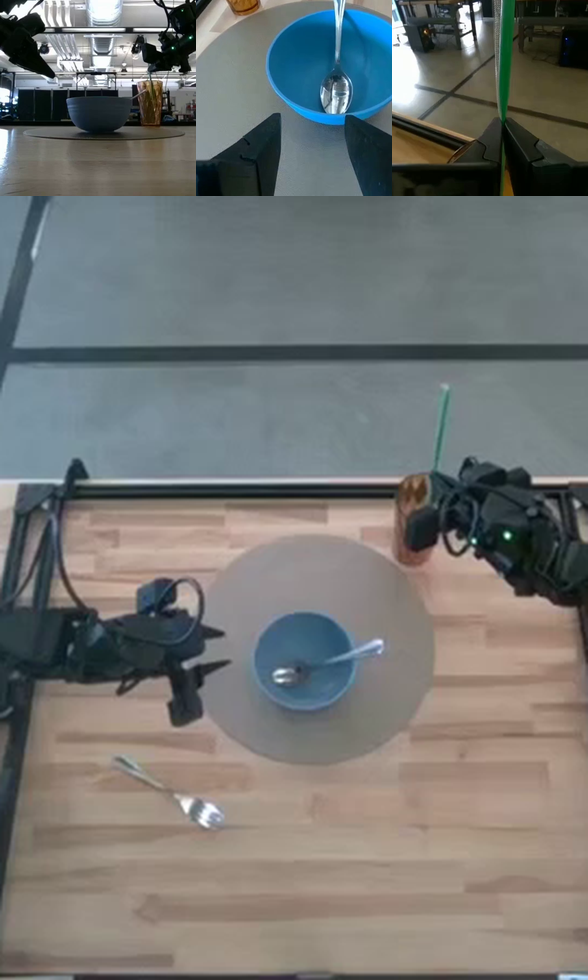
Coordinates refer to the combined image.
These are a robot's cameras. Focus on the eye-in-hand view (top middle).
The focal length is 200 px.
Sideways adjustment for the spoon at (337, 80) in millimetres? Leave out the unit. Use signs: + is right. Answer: 39
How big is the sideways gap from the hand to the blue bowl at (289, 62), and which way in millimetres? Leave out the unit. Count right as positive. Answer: -20
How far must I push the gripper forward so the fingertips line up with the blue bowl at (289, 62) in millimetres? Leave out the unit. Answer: 149
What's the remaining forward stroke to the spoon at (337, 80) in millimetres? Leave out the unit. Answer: 134
